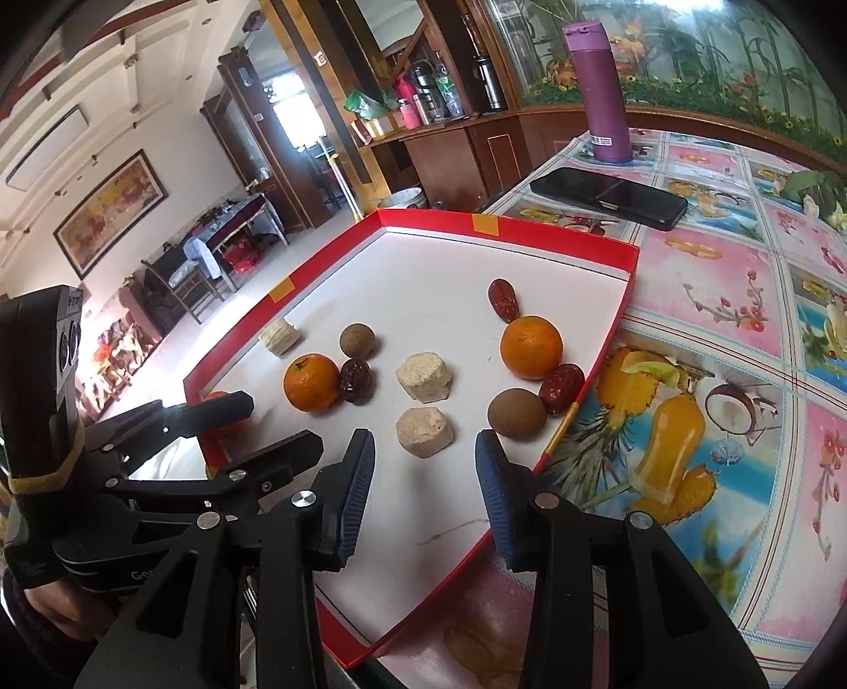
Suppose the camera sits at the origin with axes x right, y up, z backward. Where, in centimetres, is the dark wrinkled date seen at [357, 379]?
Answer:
(-3.5, -1.4, -17.9)
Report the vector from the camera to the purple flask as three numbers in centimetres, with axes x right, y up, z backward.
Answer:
(27.0, 29.0, -32.9)
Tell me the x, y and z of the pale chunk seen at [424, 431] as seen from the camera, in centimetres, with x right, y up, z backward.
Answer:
(0.2, -3.6, -14.7)
